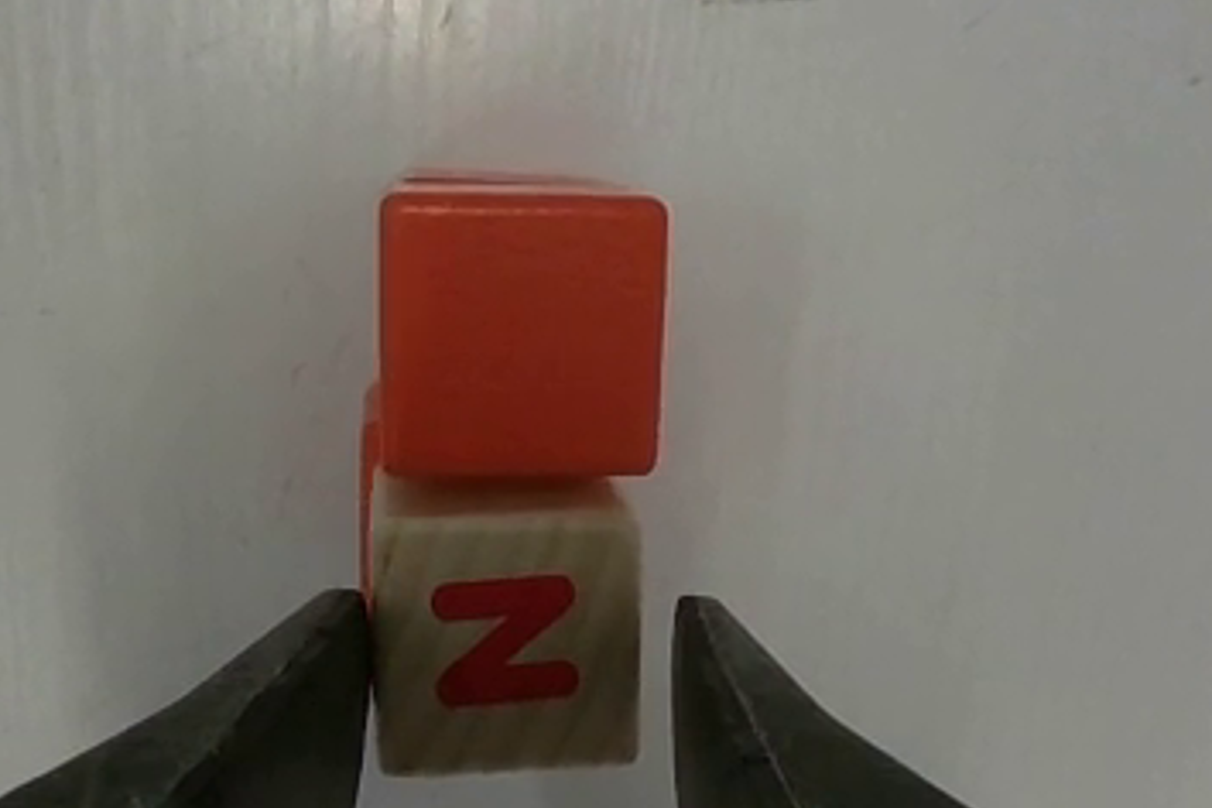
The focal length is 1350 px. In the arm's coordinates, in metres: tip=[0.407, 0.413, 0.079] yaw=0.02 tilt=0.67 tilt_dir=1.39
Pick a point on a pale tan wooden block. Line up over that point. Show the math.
Pale tan wooden block: at (505, 583)
Spot straight below the gripper: (515, 625)
Error right in the image ≈ -0.002 m
Error up in the image ≈ 0.009 m
Image right, in the arm's axes = (cos(yaw), sin(yaw)) = (cos(0.02), sin(0.02)) = (1.000, 0.020)
Image up, in the arm's axes = (-sin(yaw), cos(yaw)) = (-0.020, 1.000)
Move = error right · image right + error up · image up = -0.002 · (1.000, 0.020) + 0.009 · (-0.020, 1.000) = (-0.002, 0.009) m
Goal = tip + move = (0.407, 0.413) + (-0.002, 0.009) = (0.405, 0.422) m
Distance to move = √((-0.002)² + 0.009²) = 0.009 m
Lined up to begin with (within 0.02 m)? 0.009 < 0.02, so yes
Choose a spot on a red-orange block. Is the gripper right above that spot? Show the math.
Red-orange block: at (518, 299)
Spot straight below the gripper: (515, 625)
Error right in the image ≈ 0.001 m
Error up in the image ≈ 0.036 m
Image right, in the arm's axes = (cos(yaw), sin(yaw)) = (cos(0.02), sin(0.02)) = (1.000, 0.020)
Image up, in the arm's axes = (-sin(yaw), cos(yaw)) = (-0.020, 1.000)
Move = error right · image right + error up · image up = 0.001 · (1.000, 0.020) + 0.036 · (-0.020, 1.000) = (0.000, 0.036) m
Goal = tip + move = (0.407, 0.413) + (0.000, 0.036) = (0.407, 0.449) m
Distance to move = √(0.000² + 0.036²) = 0.036 m
Lined up (within 0.02 m)? 0.036 ≥ 0.02, so no
